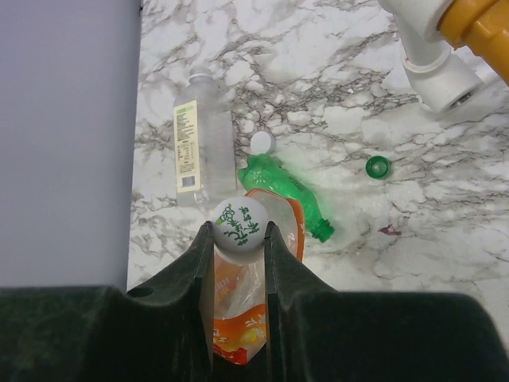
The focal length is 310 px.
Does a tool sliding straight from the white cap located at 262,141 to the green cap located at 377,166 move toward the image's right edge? yes
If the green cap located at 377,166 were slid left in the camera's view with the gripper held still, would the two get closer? yes
